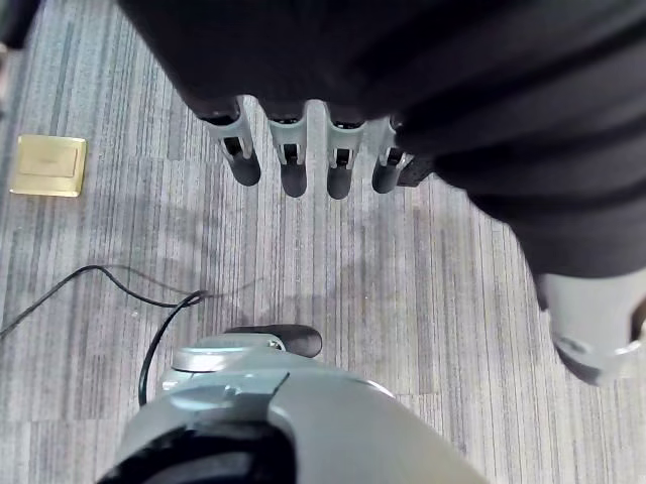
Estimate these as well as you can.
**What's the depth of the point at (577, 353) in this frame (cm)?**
Roughly 13.4 centimeters.

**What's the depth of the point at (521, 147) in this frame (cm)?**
Roughly 6.8 centimeters.

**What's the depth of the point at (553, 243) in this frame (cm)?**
Roughly 10.1 centimeters.

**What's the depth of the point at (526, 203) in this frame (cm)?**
Roughly 8.2 centimeters.

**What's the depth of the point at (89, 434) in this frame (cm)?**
Roughly 53.7 centimeters.

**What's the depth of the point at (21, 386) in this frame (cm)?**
Roughly 52.3 centimeters.

